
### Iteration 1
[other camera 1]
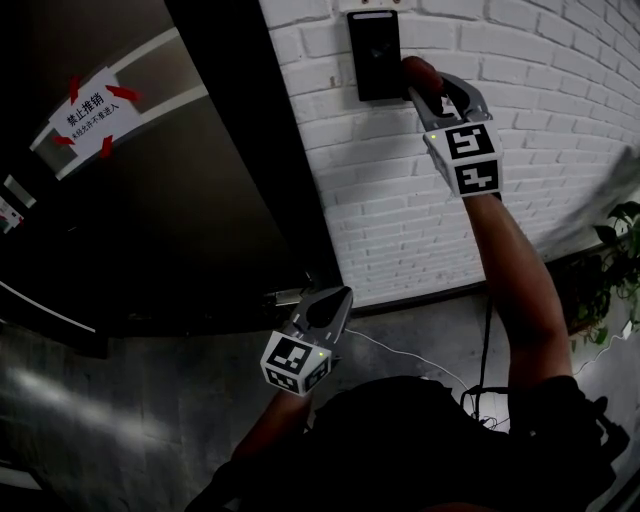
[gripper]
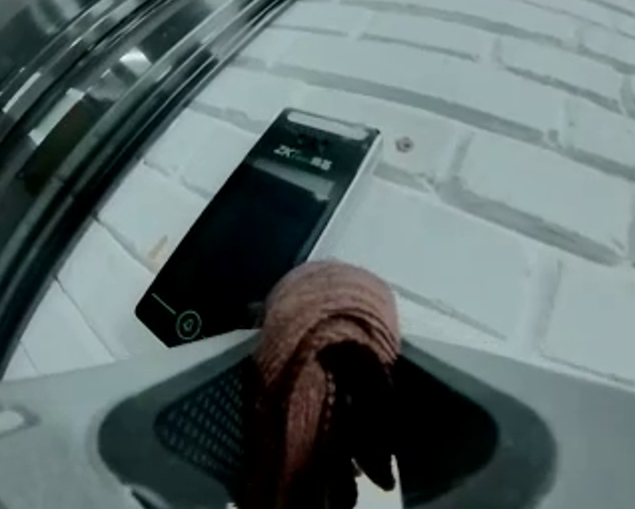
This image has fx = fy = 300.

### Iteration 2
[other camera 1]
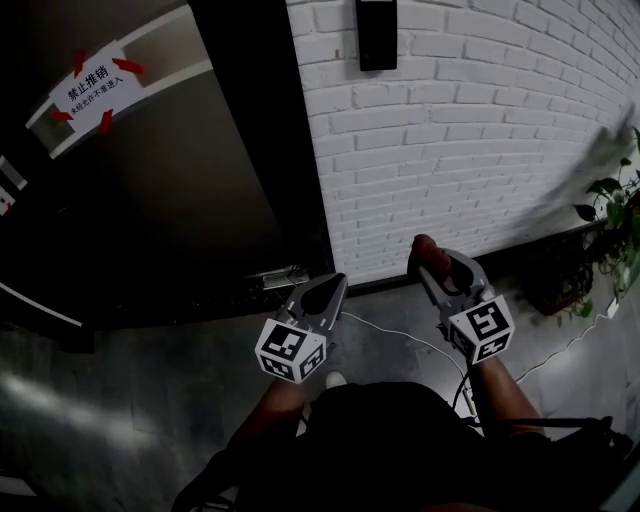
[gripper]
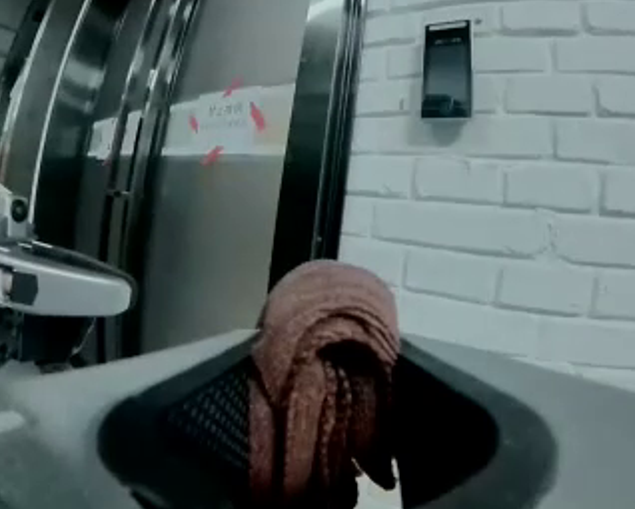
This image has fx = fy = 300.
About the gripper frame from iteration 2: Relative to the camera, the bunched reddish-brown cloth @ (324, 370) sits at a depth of 8.7 centimetres.
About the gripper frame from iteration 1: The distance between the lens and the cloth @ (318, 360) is 8.5 centimetres.
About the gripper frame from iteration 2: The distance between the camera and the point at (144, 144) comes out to 98.1 centimetres.
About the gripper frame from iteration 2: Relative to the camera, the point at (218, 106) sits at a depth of 86.2 centimetres.
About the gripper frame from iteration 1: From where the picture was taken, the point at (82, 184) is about 20.8 centimetres away.
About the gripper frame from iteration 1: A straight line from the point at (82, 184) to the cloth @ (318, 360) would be 24.1 centimetres long.
